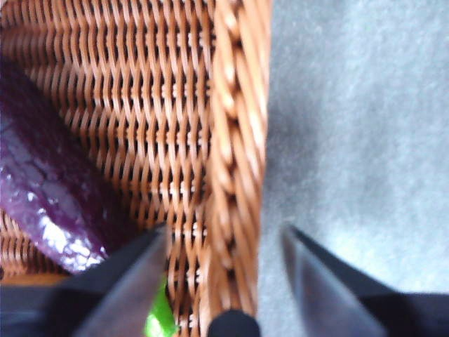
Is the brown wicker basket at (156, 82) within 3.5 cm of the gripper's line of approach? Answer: no
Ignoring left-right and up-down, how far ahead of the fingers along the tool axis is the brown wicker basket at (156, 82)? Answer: ~1.3 in
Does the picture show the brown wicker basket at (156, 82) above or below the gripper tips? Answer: above
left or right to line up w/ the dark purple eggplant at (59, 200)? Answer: left
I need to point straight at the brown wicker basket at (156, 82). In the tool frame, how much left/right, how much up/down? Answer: 1.3 in left / 2.2 in up
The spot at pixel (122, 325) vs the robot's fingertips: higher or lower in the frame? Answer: lower
